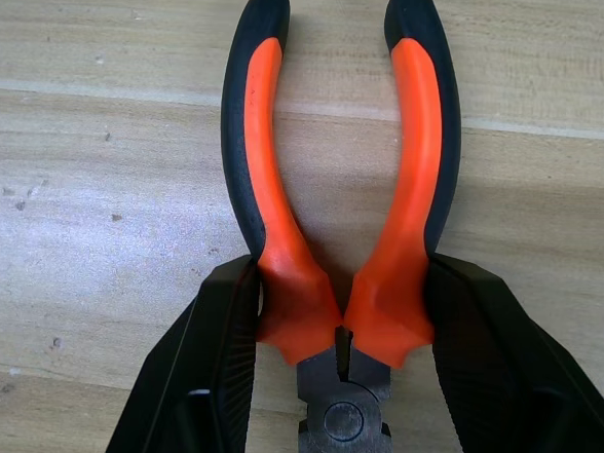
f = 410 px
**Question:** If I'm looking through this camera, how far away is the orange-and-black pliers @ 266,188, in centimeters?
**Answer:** 9.6

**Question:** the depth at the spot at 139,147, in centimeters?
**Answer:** 11.3

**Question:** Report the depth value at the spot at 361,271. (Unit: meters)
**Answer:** 0.096

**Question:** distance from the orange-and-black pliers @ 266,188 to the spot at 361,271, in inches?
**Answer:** 1.2

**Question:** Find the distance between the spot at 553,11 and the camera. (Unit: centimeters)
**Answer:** 11.4

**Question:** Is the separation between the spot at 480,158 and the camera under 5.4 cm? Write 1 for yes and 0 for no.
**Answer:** 0

